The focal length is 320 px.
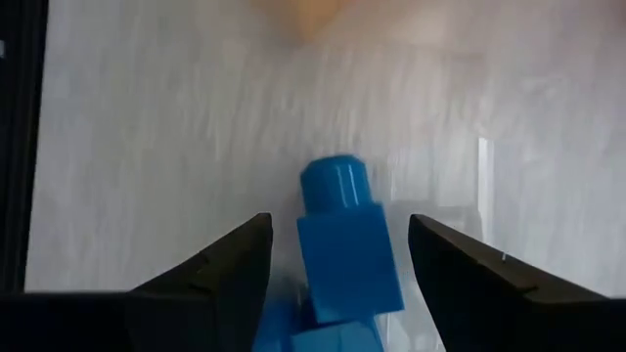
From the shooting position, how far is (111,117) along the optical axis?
0.161 metres

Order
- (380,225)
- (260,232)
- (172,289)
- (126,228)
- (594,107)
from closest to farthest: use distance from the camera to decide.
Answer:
(172,289) < (260,232) < (380,225) < (594,107) < (126,228)

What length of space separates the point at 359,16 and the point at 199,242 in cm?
13.3

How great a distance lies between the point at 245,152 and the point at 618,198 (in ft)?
0.536

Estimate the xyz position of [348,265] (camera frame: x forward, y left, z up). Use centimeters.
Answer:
(11.4, -1.3, -3.3)

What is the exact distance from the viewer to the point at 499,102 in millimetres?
139

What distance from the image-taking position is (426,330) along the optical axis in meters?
0.140

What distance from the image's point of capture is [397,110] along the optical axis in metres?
0.145

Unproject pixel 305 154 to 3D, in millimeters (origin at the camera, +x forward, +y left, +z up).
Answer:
(149, 3, 10)

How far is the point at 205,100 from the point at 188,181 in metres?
0.041

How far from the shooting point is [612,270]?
0.131 meters

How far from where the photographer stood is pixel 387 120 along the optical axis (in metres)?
0.145

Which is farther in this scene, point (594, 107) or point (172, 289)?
point (594, 107)

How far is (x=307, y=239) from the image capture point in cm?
11.6

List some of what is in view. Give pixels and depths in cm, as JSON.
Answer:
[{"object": "small blue plastic studded block", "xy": [344, 245], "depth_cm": 11.5}]

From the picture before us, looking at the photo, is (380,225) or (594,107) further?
(594,107)

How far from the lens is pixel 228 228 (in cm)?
15.2

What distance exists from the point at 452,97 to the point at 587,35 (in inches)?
2.44
